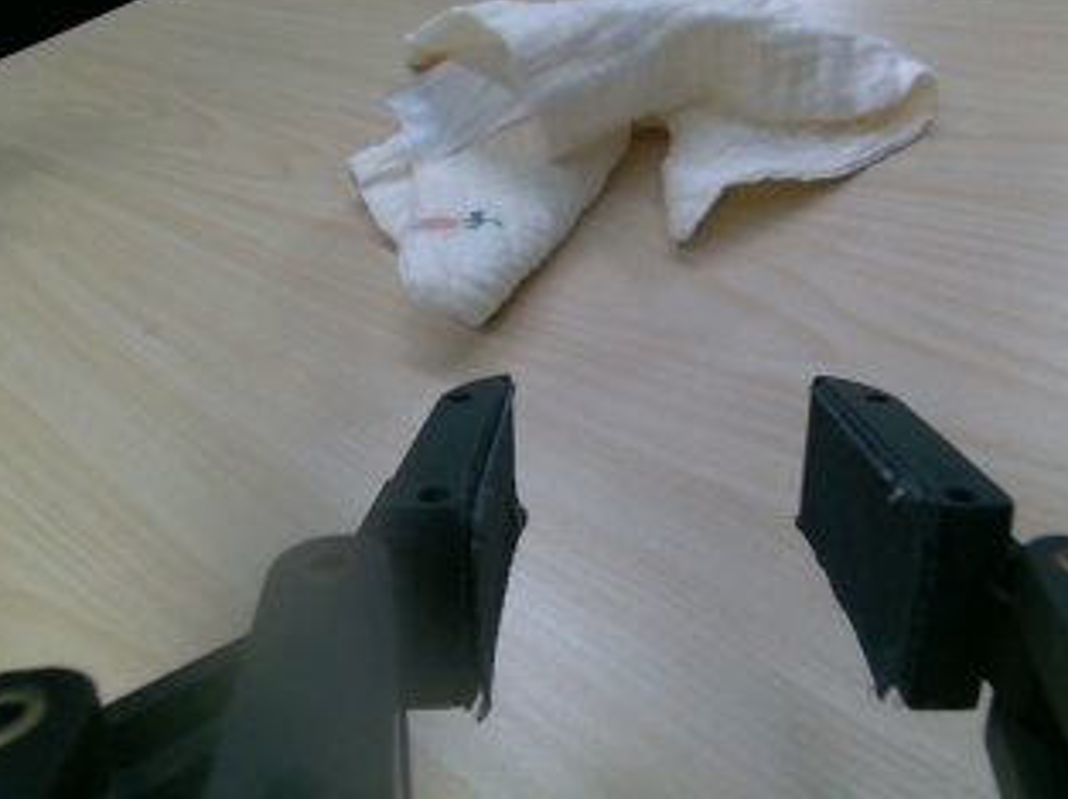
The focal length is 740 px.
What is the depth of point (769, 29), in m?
0.234
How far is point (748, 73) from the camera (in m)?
0.242
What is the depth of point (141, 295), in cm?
26.6
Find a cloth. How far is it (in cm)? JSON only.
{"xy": [786, 97], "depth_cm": 24.7}
